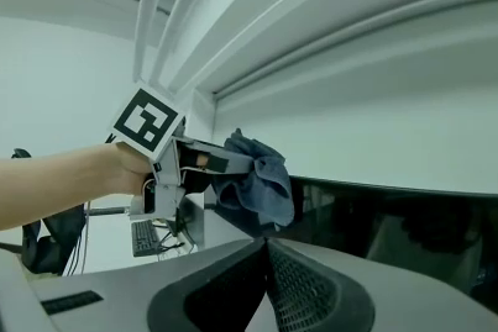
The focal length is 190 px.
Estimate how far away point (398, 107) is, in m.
0.485
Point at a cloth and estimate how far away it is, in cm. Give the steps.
Position in the image: (265, 191)
Edge pixels: (249, 208), (270, 147)
Size in pixels = √((270 − 249)² + (208 − 147)²) = 65 px
True size ≈ 9.4 cm
Distance from the camera = focal length × true size / size in pixels = 190 × 9.4 / 65 = 27.5 cm
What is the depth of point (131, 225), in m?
0.986
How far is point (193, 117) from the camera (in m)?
1.470
